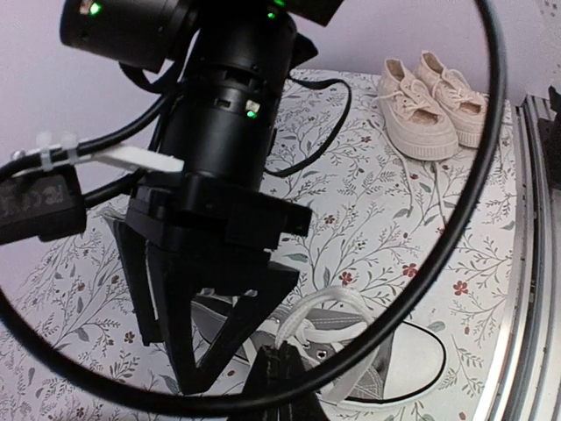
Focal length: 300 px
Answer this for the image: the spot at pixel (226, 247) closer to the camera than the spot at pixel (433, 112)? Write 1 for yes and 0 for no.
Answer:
1
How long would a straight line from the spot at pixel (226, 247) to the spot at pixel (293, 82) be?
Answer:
26.0 inches
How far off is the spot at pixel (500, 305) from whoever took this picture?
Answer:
9.7 inches
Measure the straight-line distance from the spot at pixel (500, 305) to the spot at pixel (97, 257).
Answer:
22.5 inches
